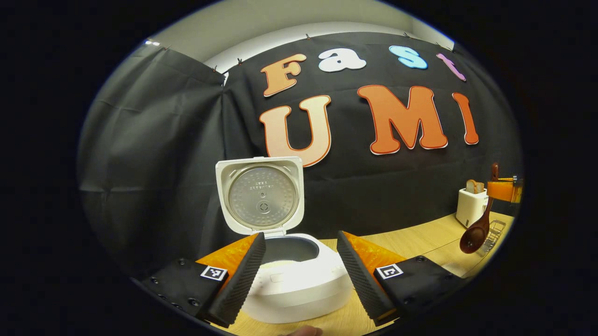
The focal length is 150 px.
How far off is the spot at pixel [240, 95] from whoever took this picture?
A. 77.3 centimeters
B. 38.1 centimeters
C. 156.9 centimeters
A. 77.3 centimeters
Give me the range from the camera to the spot at pixel [400, 250].
A. 75.4 centimeters
B. 329.4 centimeters
C. 157.6 centimeters
D. 36.1 centimeters
D. 36.1 centimeters
the spot at pixel [343, 210] vs the spot at pixel [210, 171], which is further away
A. the spot at pixel [343, 210]
B. the spot at pixel [210, 171]
B. the spot at pixel [210, 171]
Camera-to-spot at pixel [395, 210] range?
A. 50.3 centimeters
B. 23.8 centimeters
C. 11.3 centimeters
A. 50.3 centimeters
Estimate the true distance between the spot at pixel [401, 206] and the spot at pixel [400, 250].
A. 36.8 centimeters
B. 21.3 centimeters
B. 21.3 centimeters
Camera distance of the spot at pixel [333, 150]?
A. 30.0 centimeters
B. 52.3 centimeters
C. 17.2 centimeters
D. 9.9 centimeters
B. 52.3 centimeters
